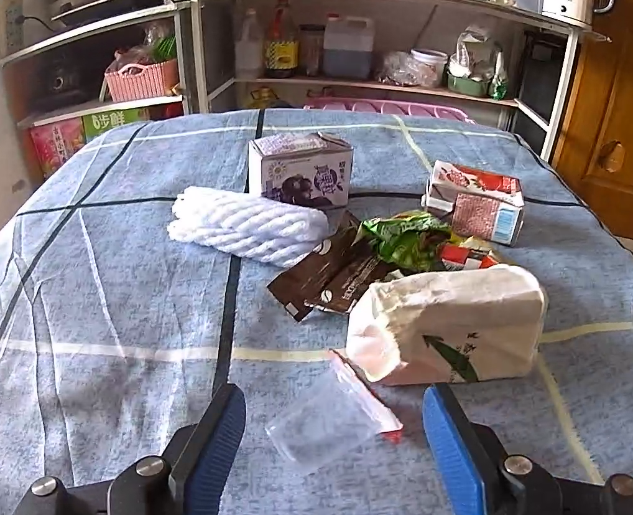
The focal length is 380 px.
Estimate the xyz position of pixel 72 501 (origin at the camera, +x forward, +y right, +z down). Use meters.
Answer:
(0.059, -0.056, 0.052)

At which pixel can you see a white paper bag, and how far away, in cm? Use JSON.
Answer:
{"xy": [447, 328], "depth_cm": 15.8}

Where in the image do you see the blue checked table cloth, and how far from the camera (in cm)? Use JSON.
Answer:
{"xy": [92, 353], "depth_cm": 18.1}

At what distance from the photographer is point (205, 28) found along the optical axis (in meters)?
0.92

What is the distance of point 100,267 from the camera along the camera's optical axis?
23.6cm

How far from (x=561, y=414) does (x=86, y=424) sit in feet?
0.78

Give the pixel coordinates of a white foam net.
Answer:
(248, 225)

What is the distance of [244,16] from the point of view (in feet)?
3.52

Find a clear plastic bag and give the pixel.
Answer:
[323,425]

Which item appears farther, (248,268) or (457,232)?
(457,232)

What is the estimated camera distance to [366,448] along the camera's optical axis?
0.485 feet

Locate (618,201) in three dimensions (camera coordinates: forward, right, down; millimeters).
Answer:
(1112, 1139, -244)

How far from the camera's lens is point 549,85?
992mm

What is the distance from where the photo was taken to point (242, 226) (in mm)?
230

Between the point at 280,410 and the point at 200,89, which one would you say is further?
the point at 200,89

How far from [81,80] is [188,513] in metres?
1.37

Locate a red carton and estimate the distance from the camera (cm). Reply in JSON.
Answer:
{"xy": [475, 203], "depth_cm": 25.3}

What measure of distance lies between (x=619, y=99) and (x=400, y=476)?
1390 mm

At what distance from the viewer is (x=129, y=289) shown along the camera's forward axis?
22.0cm

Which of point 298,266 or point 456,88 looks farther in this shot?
point 456,88

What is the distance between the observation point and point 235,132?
422mm

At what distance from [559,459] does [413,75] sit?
3.941ft

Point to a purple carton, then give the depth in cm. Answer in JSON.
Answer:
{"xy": [301, 166], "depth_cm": 26.7}
